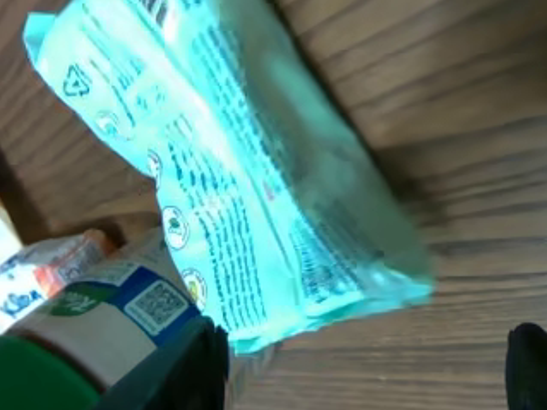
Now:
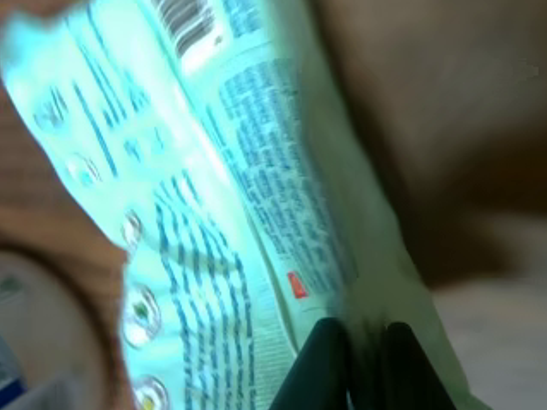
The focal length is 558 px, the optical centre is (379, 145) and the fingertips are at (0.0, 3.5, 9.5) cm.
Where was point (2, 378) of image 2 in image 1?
[180, 305]
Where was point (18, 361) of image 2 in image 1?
[182, 292]
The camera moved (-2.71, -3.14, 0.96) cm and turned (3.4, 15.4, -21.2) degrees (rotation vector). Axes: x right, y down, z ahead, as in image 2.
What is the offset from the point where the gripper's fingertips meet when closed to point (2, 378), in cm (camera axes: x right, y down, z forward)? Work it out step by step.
Match in image 1: (180, 305)
Lens distortion: small
With the camera's turn undone = (180, 305) rotated by (-3.4, -15.4, 21.2) degrees = (-78, 241)
Disparity in y = 241 - 378 = -137 px
Pixels from centre = 241 - 145 = 96 px
Depth = (focal length * move down - pixels from centre * move ahead) / disparity = (558 * (-3.14) - 96 * 0.96) / (-137) = (-1752.12 - 92.16) / (-137) = -1844.28 / (-137) = 13.5 cm
Right of the camera: about -9.3 cm
Down from the camera: about 5.7 cm
Offset = (right, down, depth) - fingertips = (-9.3, 5.7, 13.5) - (0.0, 3.5, 9.5) = (-9.3, 2.2, 4.0) cm
Between the fingers? no
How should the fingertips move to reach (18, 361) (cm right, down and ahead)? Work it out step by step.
Match in image 1: (182, 292)
Lens distortion: small
With the camera's turn undone = (182, 292) rotated by (-3.4, -15.4, 21.2) degrees = (-68, 227)
Disparity in y = 227 - 361 = -134 px
Pixels from centre = 227 - 145 = 82 px
Depth = (focal length * move down - pixels from centre * move ahead) / disparity = (558 * (-3.14) - 82 * 0.96) / (-134) = (-1752.12 - 78.72) / (-134) = -1830.84 / (-134) = 13.7 cm
Right of the camera: about -9.0 cm
Down from the camera: about 5.4 cm
Offset = (right, down, depth) - fingertips = (-9.0, 5.4, 13.7) - (0.0, 3.5, 9.5) = (-9.0, 1.9, 4.2) cm
Between the fingers? no
